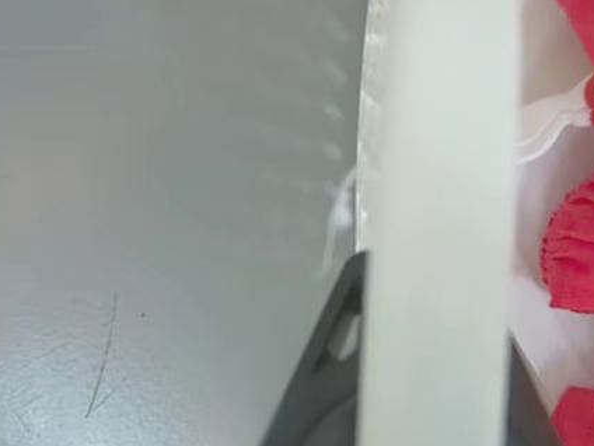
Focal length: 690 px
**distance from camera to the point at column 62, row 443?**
22.9 centimetres.

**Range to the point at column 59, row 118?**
20.4 centimetres.

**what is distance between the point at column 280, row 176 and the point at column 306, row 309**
4.6 centimetres.

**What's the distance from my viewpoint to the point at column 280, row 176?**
21.6 centimetres.

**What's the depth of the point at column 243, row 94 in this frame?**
20.8 centimetres.

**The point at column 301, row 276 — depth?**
22.5 centimetres.

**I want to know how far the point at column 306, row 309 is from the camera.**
22.8 centimetres.

